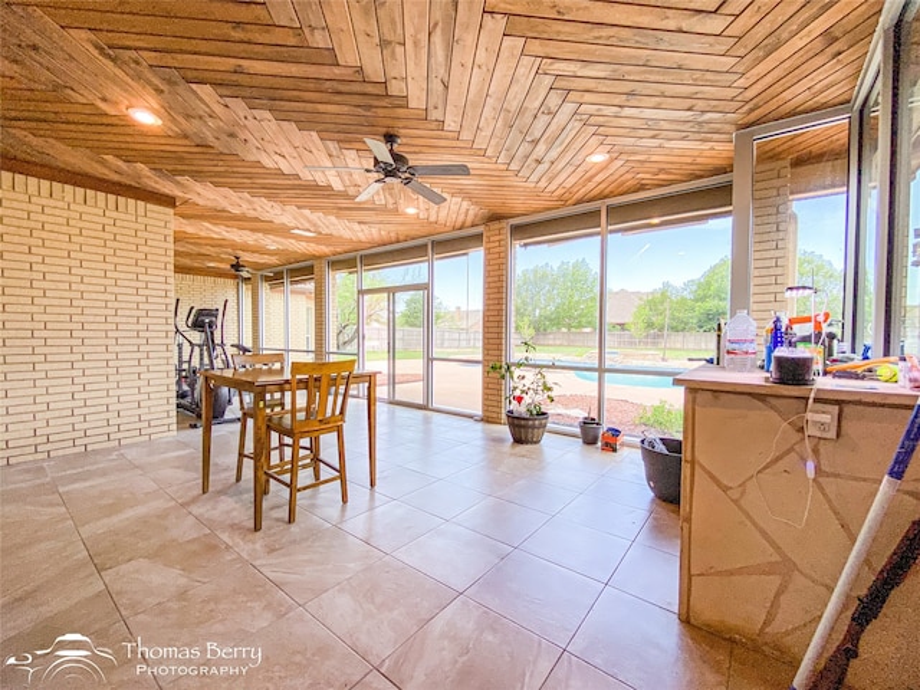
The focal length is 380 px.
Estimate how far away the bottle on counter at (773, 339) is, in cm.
194.2
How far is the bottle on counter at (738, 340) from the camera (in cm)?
205.3
